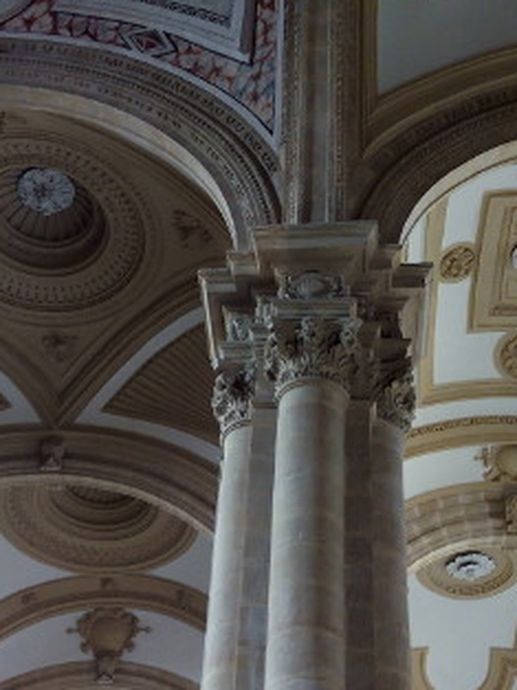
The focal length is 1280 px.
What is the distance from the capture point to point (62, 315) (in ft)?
41.2

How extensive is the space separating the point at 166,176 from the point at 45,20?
193 cm

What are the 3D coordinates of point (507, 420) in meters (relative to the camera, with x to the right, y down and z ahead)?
(2.35, 0.72, 12.19)

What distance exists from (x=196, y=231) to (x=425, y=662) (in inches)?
247

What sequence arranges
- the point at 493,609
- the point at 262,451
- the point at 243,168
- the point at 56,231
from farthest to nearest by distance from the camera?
1. the point at 493,609
2. the point at 56,231
3. the point at 243,168
4. the point at 262,451

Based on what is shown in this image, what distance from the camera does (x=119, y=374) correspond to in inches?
498

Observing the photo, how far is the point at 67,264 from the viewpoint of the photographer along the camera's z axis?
40.4ft

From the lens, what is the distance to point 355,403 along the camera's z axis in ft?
23.6

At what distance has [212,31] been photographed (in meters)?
9.67

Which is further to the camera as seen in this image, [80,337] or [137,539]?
[137,539]

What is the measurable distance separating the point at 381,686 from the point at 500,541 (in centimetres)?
668

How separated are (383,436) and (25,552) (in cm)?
873

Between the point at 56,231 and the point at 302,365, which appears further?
the point at 56,231

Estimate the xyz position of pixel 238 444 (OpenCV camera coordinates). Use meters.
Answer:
(-0.11, 0.57, 7.25)

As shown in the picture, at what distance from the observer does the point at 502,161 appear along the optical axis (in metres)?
9.12

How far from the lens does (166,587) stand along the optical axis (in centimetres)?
1519

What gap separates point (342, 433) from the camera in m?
6.91

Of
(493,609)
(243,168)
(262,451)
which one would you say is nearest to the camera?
(262,451)

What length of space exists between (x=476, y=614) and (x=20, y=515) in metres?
5.36

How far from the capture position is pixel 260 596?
6.46m

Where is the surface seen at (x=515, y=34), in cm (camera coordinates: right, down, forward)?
(184, -222, 946)

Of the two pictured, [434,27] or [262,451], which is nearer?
[262,451]

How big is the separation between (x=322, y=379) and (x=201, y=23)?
3.77m
